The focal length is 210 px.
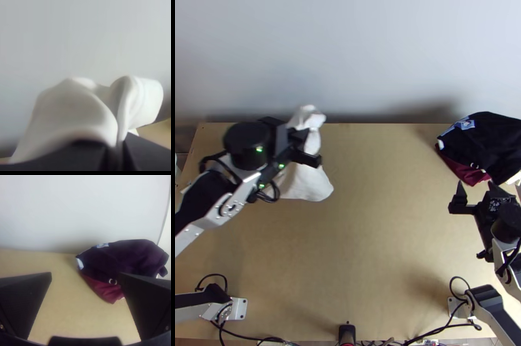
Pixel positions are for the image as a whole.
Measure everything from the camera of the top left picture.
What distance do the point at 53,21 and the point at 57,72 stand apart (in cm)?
14.5

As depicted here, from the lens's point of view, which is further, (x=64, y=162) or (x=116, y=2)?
(x=116, y=2)

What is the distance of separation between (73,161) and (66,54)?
505 millimetres

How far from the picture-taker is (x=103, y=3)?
51.5 cm

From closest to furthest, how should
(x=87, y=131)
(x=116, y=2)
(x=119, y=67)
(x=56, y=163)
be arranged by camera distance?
1. (x=56, y=163)
2. (x=87, y=131)
3. (x=116, y=2)
4. (x=119, y=67)

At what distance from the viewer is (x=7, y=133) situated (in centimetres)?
61.2

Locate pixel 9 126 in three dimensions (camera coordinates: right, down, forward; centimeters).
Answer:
(-23.9, 12.7, 60.3)

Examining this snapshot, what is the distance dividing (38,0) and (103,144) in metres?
0.453

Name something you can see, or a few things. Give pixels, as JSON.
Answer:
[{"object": "white cloth", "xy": [73, 112]}]

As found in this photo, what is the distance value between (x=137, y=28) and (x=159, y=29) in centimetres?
8.7

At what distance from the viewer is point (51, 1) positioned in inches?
18.47

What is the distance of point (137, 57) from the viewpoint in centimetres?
63.7

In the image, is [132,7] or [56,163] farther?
[132,7]

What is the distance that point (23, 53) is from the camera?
1.676 ft

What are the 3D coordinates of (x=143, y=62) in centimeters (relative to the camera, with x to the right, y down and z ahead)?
(19.0, -7.6, 65.5)

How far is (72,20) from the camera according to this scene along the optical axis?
512 mm

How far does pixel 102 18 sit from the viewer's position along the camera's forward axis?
1.757 ft

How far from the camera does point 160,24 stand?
0.603 meters
